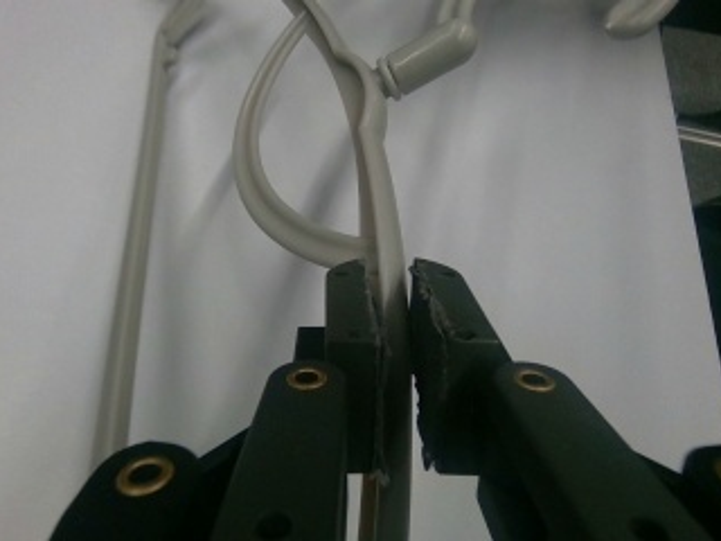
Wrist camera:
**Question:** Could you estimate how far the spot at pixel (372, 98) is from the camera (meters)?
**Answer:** The spot at pixel (372, 98) appears at a camera distance of 0.126 m.

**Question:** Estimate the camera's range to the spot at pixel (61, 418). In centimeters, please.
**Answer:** The depth of the spot at pixel (61, 418) is 16.1 cm.

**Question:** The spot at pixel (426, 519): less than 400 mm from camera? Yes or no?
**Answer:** Yes.

